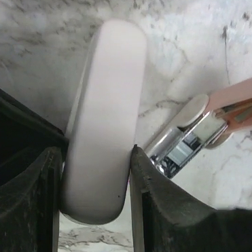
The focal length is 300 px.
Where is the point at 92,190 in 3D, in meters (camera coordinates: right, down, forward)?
(-0.015, 0.028, 0.127)

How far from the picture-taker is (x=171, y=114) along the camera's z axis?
0.204 m

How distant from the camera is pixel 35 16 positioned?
0.179m

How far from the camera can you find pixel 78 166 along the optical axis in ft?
0.421

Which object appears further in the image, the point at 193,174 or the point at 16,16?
the point at 193,174

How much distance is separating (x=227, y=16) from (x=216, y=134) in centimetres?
7.5

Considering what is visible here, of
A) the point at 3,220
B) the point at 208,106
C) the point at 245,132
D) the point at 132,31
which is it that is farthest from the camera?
the point at 245,132

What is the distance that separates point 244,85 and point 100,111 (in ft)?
0.260

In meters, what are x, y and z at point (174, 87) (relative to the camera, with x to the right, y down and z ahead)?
(0.032, -0.026, 0.199)

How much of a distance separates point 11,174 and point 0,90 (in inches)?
2.69

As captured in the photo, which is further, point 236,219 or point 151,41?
point 151,41

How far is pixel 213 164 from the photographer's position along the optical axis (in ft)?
0.711

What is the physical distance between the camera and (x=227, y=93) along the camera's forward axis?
16.8cm

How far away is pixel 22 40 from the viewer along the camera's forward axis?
183mm

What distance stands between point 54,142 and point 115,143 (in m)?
0.047

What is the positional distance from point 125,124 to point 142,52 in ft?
0.134

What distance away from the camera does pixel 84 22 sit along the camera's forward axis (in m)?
0.183

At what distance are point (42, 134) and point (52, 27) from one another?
73 millimetres

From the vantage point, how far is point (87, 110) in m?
0.137

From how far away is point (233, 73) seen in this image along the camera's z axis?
0.654 feet

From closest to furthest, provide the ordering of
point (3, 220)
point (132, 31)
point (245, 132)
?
point (3, 220), point (132, 31), point (245, 132)

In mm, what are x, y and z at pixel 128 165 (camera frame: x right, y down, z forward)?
(1, 18, 134)
